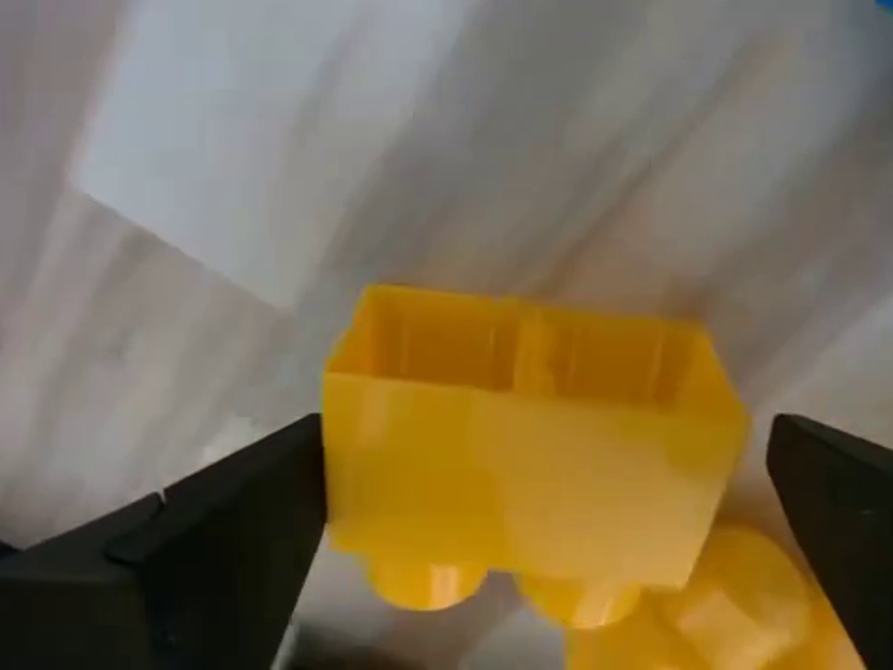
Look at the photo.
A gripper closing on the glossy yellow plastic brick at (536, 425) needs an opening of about 6.0 centimeters.
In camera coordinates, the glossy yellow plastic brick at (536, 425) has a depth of 8.8 centimeters.
